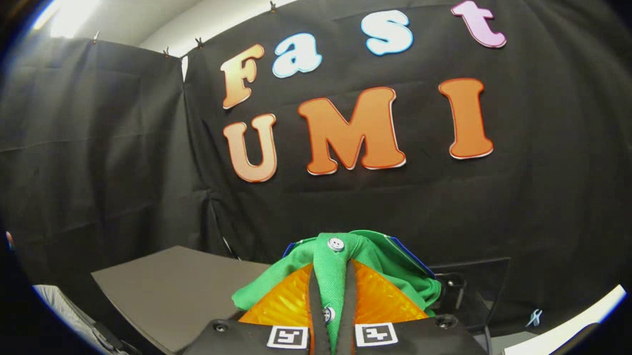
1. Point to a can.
Can not visible.
